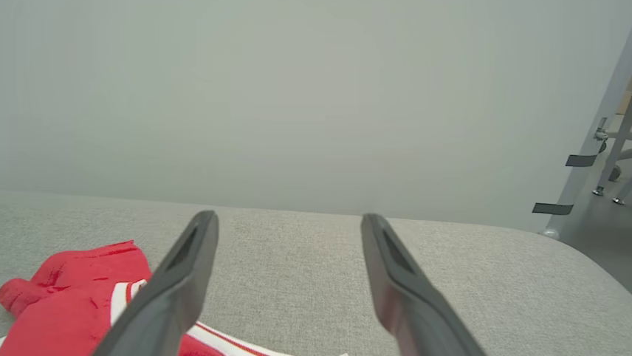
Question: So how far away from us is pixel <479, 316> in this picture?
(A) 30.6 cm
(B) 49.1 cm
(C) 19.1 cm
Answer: (A)

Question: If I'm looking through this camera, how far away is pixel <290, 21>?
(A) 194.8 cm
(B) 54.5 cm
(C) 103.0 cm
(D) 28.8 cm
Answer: (B)

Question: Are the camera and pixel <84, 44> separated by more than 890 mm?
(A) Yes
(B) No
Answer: (B)

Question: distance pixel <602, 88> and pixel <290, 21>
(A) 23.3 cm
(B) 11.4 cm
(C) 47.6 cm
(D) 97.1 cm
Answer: (C)

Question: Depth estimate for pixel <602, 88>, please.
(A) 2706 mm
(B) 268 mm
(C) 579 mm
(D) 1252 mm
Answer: (C)

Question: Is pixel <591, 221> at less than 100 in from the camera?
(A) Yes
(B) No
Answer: (A)

